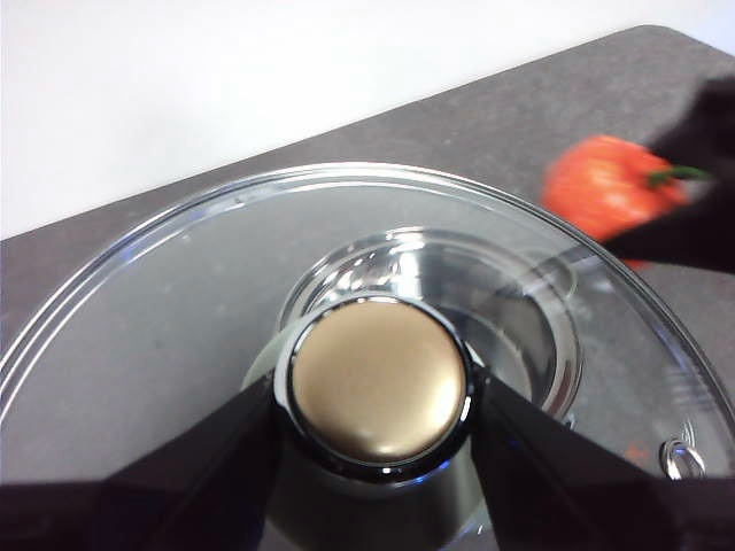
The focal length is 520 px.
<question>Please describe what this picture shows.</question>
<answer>The picture shows a gripper holding the round knob of a clear glass lid, with a shiny metal container visible through the glass, and a blurred red-orange object with a green stem beside a dark gripper on a grey surface.</answer>
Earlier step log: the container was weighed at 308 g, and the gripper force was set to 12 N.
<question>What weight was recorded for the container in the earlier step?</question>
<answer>308 g</answer>
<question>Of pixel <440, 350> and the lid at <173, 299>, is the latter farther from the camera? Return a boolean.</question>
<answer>True</answer>
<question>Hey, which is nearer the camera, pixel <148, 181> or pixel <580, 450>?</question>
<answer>pixel <580, 450></answer>
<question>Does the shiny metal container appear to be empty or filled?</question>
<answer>The metal container appears to be empty.</answer>
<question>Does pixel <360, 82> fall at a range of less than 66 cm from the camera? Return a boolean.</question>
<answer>False</answer>
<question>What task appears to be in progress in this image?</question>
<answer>A lid appears to be held by its knob near a metal pot while a red-orange item is handled nearby.</answer>
